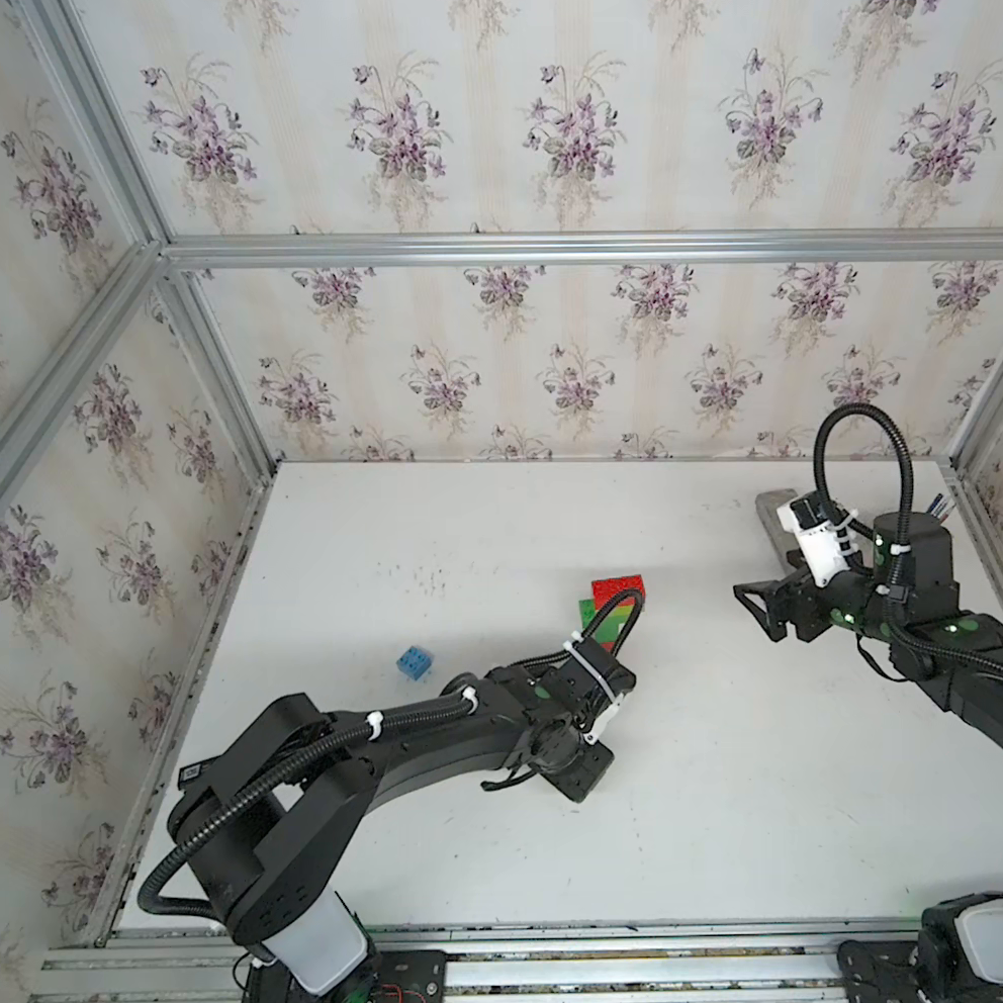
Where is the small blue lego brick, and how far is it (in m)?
(415, 660), 0.970 m
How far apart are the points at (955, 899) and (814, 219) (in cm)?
81.4
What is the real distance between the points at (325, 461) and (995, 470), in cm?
110.7
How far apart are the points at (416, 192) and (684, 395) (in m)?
0.487
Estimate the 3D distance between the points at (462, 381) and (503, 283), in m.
0.184
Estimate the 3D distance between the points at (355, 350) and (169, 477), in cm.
31.2
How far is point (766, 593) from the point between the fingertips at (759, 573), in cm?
10.3
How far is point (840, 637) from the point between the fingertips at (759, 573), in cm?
12.3
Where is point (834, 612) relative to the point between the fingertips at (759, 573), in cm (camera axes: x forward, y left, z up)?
-11.0, -5.0, -3.2
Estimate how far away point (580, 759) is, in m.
0.778
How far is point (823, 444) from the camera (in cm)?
66.2
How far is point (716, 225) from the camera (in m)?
0.982
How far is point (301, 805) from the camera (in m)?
0.445
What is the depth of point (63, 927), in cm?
79.1
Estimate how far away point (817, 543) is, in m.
0.740
